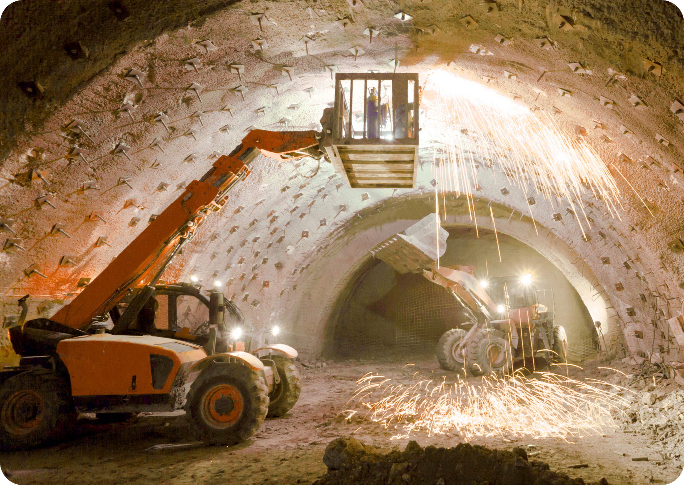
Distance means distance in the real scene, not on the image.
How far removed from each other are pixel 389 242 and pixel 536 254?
584 centimetres

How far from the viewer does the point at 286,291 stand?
31.1 ft

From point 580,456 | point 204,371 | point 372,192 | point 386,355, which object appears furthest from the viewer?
point 386,355

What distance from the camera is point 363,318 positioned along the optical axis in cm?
1317

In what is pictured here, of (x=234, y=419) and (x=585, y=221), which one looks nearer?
(x=234, y=419)

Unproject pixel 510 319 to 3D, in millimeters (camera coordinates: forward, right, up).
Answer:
(8719, 3415, -1564)

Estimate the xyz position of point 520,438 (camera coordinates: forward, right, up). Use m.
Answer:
(4.34, 1.80, -1.97)

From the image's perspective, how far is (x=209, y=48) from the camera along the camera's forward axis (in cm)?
436

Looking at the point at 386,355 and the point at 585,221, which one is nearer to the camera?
the point at 585,221

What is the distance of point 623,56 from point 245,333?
4834 mm

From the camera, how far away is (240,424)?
4.25m

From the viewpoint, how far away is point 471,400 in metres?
6.22

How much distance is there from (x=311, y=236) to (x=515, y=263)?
6.98 m

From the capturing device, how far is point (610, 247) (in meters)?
7.14

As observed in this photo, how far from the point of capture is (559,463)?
11.5 ft

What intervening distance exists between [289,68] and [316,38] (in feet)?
2.14

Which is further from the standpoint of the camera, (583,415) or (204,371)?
(583,415)

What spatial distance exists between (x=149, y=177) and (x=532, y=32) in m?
4.76

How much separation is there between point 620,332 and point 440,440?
17.1 feet

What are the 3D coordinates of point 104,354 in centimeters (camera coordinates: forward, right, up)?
(430, -237, -112)

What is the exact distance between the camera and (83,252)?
568 cm

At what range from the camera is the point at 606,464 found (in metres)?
3.52

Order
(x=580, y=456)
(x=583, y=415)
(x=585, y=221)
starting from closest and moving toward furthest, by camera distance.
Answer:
1. (x=580, y=456)
2. (x=583, y=415)
3. (x=585, y=221)
